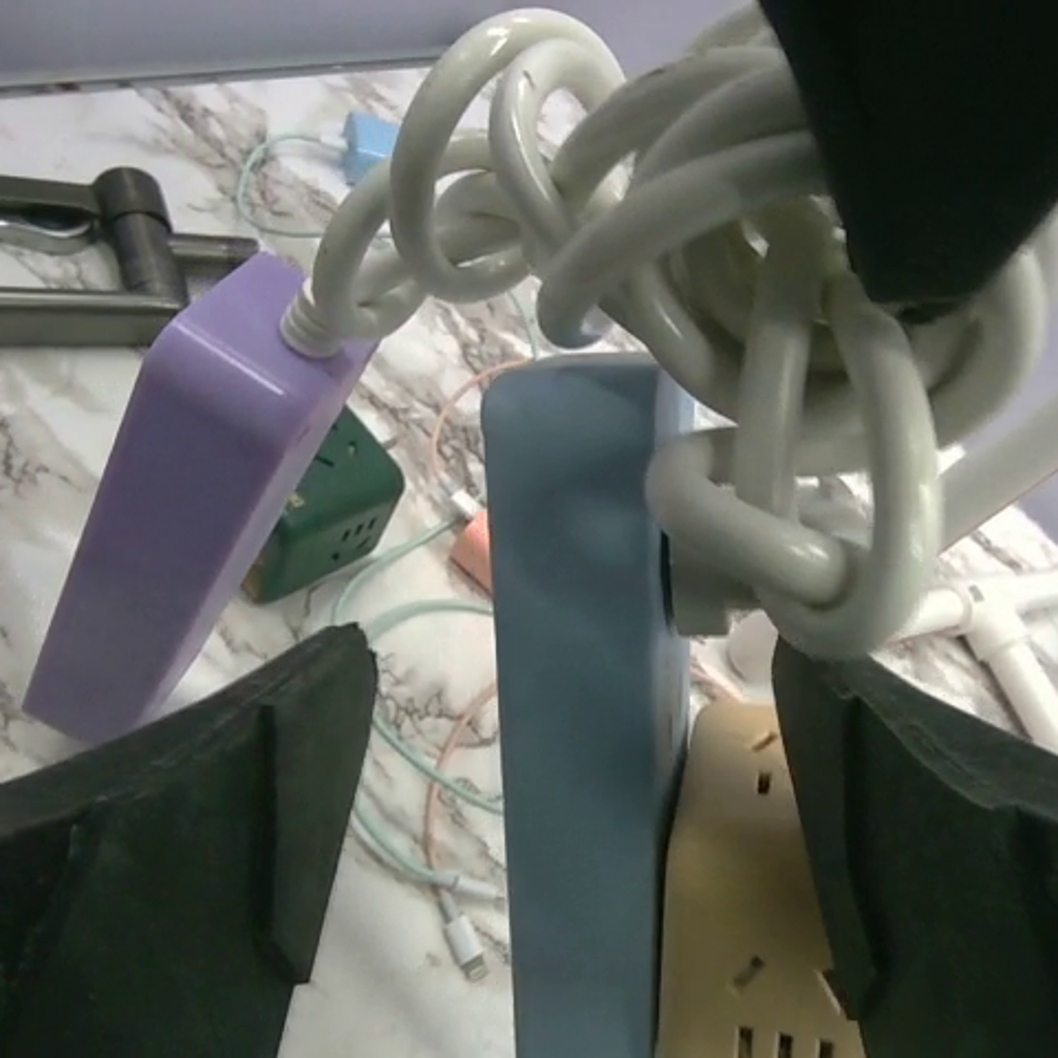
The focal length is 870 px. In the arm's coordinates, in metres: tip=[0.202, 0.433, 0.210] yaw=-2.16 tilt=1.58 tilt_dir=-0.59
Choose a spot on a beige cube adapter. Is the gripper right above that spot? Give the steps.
Beige cube adapter: pixel (746, 957)
Spot straight below the gripper: (572, 648)
Gap right in the image: about 0.027 m
Gap up in the image: about -0.047 m
Image right, in the arm's axes = (cos(yaw), sin(yaw)) = (cos(-2.16), sin(-2.16)) = (-0.556, -0.831)
Image up, in the arm's axes = (-sin(yaw), cos(yaw)) = (0.831, -0.556)
Move = gap right * image right + gap up * image up = 0.027 * (-0.556, -0.831) + (-0.047) * (0.831, -0.556) = (-0.054, 0.004) m
Goal = tip + move = (0.202, 0.433) + (-0.054, 0.004) = (0.148, 0.437) m
Distance to move = sqrt((-0.054)^2 + 0.004^2) = 0.054 m
Lined up (within 0.02 m)? 0.054 >= 0.02, so no
